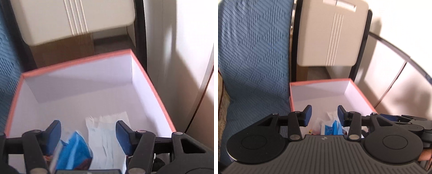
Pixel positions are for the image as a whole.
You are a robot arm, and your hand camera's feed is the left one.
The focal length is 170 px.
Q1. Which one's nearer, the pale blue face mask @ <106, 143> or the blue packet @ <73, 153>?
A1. the blue packet

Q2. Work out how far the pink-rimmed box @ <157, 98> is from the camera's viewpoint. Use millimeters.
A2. 319 millimeters

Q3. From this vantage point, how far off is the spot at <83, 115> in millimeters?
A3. 447 millimeters

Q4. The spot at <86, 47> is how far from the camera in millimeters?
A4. 955 millimeters

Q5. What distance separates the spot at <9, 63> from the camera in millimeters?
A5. 421 millimeters

